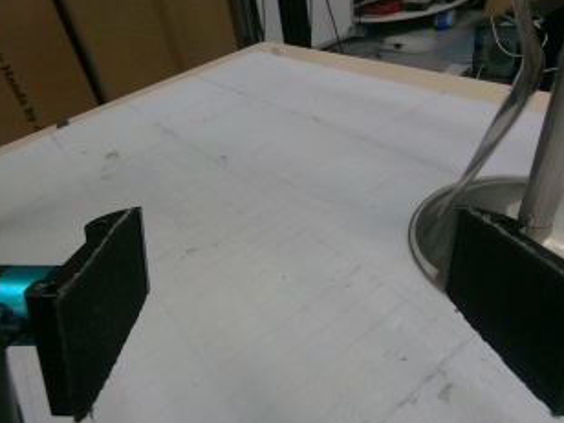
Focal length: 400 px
### How much more distant than the spot at (326,90) is the spot at (83,85)? Round it. Tell me briefly.
By about 110 centimetres.

### How far away from the viewer does the spot at (297,19) sit? Round it. Tell me briefly.
It's roughly 136 centimetres from the lens.

### What is the depth value of the spot at (0,110)? Round it. Tell me briefly.
The depth is 149 centimetres.

### Quick one: how much further out is the spot at (345,257) than the spot at (259,337)? Round it. Tell me briefly.
4 centimetres more distance.

